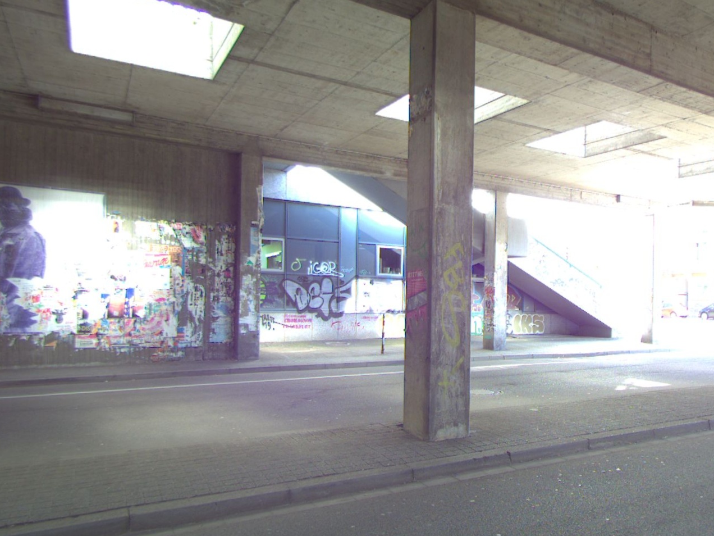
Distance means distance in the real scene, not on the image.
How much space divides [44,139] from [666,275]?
54.3 meters

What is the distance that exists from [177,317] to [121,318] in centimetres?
104

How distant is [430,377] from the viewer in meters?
5.13

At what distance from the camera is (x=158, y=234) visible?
1222 centimetres

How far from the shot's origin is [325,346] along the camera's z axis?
14.7 m

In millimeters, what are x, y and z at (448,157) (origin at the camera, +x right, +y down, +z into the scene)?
(898, -1027, 5336)

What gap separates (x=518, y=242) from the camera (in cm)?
1673

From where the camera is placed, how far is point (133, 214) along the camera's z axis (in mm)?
12050

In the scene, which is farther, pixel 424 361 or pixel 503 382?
pixel 503 382

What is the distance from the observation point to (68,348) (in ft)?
37.7

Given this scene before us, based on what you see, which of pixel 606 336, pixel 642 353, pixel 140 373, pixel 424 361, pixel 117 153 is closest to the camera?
pixel 424 361

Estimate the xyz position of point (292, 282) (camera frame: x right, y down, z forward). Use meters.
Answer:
(-1.87, 0.42, 16.99)

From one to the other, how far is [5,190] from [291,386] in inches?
262

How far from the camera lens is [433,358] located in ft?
17.0

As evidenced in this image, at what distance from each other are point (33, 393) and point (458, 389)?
20.5 feet

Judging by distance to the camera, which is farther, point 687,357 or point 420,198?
point 687,357

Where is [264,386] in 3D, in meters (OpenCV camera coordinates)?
(-1.47, 1.83, 9.09)

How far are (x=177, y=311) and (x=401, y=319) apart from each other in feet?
26.2

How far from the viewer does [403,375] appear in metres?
5.48

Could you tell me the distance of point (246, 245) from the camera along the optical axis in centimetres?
1271

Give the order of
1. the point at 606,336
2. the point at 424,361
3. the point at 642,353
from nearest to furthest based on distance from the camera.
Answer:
the point at 424,361 → the point at 642,353 → the point at 606,336

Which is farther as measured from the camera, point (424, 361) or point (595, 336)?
point (595, 336)

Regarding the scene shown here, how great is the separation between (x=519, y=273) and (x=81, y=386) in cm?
1407
